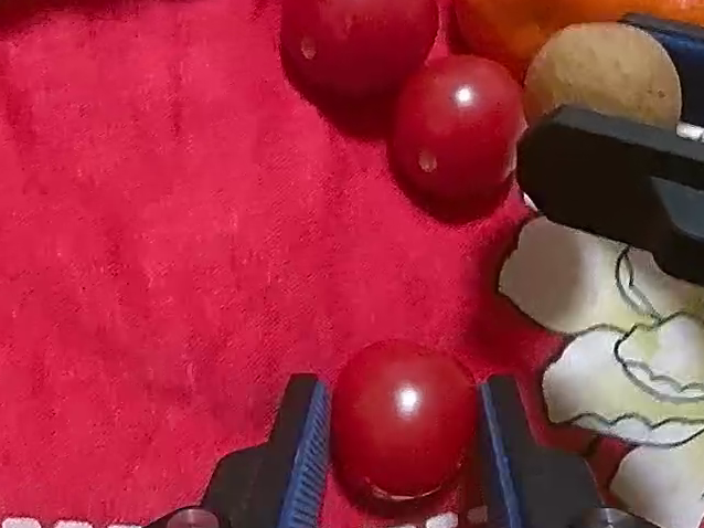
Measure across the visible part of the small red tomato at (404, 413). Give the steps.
Actual size: about 2.9 cm
Endpoints: (404, 342), (404, 505)
Size in the image = 505 - 342 = 163 px
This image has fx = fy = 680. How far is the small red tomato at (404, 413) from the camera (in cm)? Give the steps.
Depth = focal length * actual size / size in the image = 680 * 2.9 / 163 = 12.1 cm
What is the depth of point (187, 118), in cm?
12.5
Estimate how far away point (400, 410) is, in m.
0.11
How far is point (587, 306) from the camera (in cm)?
14.2
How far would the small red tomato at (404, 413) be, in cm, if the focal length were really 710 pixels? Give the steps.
Depth = focal length * actual size / size in the image = 710 * 2.9 / 163 = 12.6 cm
